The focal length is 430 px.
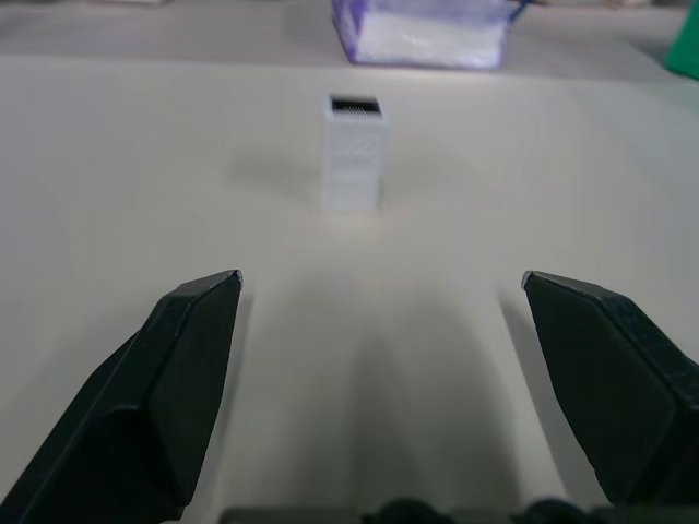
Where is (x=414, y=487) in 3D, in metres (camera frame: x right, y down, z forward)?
(0.013, 0.043, 0.083)

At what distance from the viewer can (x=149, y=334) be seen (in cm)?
6.8

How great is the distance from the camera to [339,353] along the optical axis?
10.5 centimetres

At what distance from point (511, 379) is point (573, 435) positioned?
1.7 centimetres

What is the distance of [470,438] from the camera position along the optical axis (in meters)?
0.090

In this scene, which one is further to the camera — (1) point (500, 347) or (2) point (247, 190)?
(2) point (247, 190)

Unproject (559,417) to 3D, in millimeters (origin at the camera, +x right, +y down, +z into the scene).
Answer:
(46, 34, 93)

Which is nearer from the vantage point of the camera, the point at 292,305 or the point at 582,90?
the point at 292,305

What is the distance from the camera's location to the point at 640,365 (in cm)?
6.4

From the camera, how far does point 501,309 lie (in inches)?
4.59

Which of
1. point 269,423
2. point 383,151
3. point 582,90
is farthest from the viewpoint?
point 582,90

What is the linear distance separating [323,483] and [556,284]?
62 millimetres

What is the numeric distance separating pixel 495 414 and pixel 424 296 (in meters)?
0.037

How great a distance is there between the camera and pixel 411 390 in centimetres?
9.8

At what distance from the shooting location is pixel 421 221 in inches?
5.71

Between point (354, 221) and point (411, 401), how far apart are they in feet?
0.218

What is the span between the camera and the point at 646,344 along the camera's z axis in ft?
0.216

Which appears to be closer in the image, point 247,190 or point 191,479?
point 191,479

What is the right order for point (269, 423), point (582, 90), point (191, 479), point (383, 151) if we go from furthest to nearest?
point (582, 90) > point (383, 151) > point (269, 423) > point (191, 479)

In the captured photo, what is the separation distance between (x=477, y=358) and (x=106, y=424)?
0.080 meters

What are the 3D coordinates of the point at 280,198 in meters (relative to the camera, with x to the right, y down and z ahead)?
(-0.024, -0.023, 0.151)

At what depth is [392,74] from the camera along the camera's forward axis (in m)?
0.250
